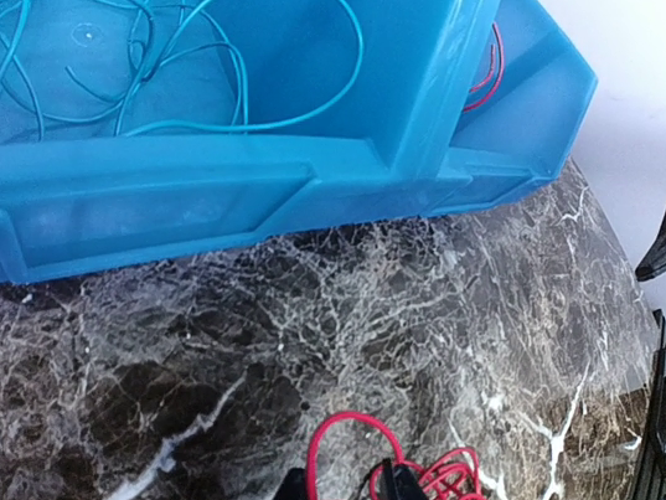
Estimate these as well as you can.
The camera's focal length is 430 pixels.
Input: What's the distance from my viewpoint to the spot at pixel (47, 464) in cm? Just the number.
Output: 8.3
Input: Work out how far the spot at pixel (222, 479) is from the camera's viewpoint. In cm, please. Just the number.
Output: 11.0
Input: Quick one: depth of the spot at pixel (115, 463) in cm? Just the number.
Output: 9.4
Input: What's the distance to the spot at pixel (629, 400) from the camera position in cm? Just the number.
Output: 30.8
Input: Looking at this photo, is the spot at pixel (652, 178) or the spot at pixel (156, 334) farther from where the picture was taken?
Output: spot at pixel (652, 178)
